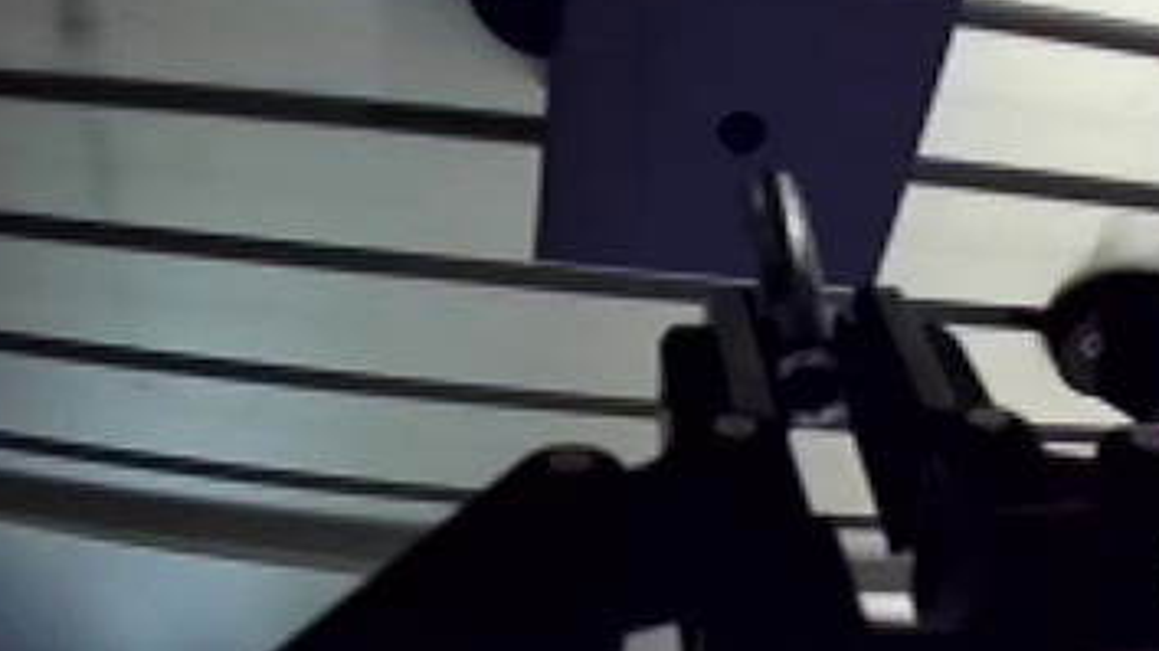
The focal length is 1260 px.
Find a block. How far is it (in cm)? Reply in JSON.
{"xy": [725, 14], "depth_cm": 23.1}
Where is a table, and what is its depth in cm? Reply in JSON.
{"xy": [119, 31], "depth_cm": 31.1}
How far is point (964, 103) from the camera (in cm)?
32.3
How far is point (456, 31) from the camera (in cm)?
31.2
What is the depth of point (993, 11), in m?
0.312
